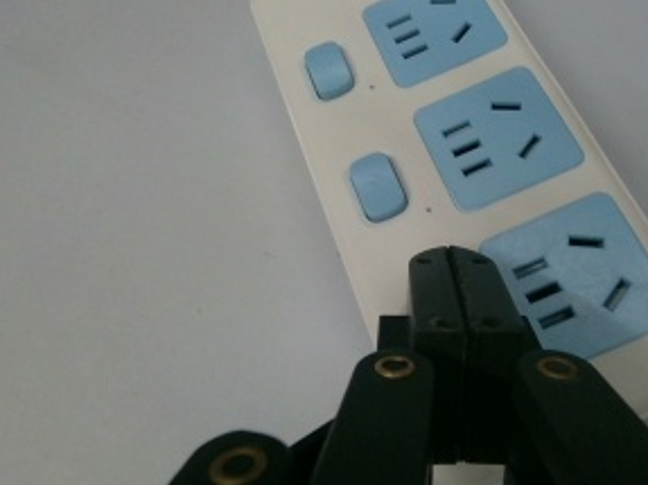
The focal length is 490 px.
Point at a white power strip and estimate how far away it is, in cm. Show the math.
Pixel: (454, 156)
Edges: (348, 272), (581, 121)
Size in the image = sqrt((581 - 348)^2 + (272 - 121)^2) = 278 px
Real size ≈ 7.0 cm
Depth = focal length * real size / size in the image = 490 * 7.0 / 278 = 12.3 cm
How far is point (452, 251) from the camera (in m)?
0.11
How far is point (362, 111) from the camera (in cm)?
13.5
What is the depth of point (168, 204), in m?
0.17
